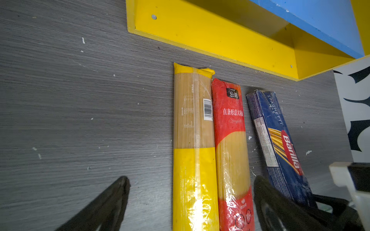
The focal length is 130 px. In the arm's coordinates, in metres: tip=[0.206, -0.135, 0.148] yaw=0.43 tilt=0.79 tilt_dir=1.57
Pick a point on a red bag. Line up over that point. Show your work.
Red bag: pixel (230, 140)
Going straight down, the gripper lands at: (156, 161)
Gap right in the image ≈ 0.133 m
Gap up in the image ≈ 0.034 m
Image right, in the arm's axes = (cos(yaw), sin(yaw)) = (cos(0.43), sin(0.43)) = (0.909, 0.417)
Image up, in the arm's axes = (-sin(yaw), cos(yaw)) = (-0.417, 0.909)
Move = gap right × image right + gap up × image up = 0.133 × (0.909, 0.417) + 0.034 × (-0.417, 0.909) = (0.107, 0.086) m
Goal = tip + move = (0.206, -0.135) + (0.107, 0.086) = (0.313, -0.049) m
Distance to move = √(0.107² + 0.086²) = 0.137 m
Lined up already (within 0.02 m)? 0.137 ≥ 0.02, so no
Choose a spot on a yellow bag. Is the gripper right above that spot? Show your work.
Yellow bag: pixel (194, 140)
Going straight down, the gripper lands at: (156, 161)
Gap right in the image ≈ 0.058 m
Gap up in the image ≈ 0.033 m
Image right, in the arm's axes = (cos(yaw), sin(yaw)) = (cos(0.43), sin(0.43)) = (0.909, 0.417)
Image up, in the arm's axes = (-sin(yaw), cos(yaw)) = (-0.417, 0.909)
Move = gap right × image right + gap up × image up = 0.058 × (0.909, 0.417) + 0.033 × (-0.417, 0.909) = (0.039, 0.054) m
Goal = tip + move = (0.206, -0.135) + (0.039, 0.054) = (0.245, -0.081) m
Distance to move = √(0.039² + 0.054²) = 0.067 m
Lined up (within 0.02 m)? 0.067 ≥ 0.02, so no
